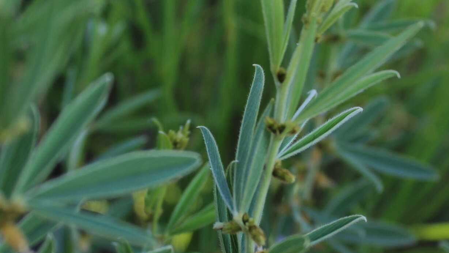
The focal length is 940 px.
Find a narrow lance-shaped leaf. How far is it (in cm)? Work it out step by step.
Location: (117, 176)
Edge pixels: (25, 196), (199, 158)
Size in pixels = √((199 − 25)² + (196 − 158)²) = 178 px
Physical size ≈ 3.6 cm
Depth = focal length × physical size ÷ size in pixels = 940 × 3.6 ÷ 178 = 19.0 cm
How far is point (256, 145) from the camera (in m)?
0.235
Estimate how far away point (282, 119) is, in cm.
22.6
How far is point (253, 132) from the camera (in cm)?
23.7
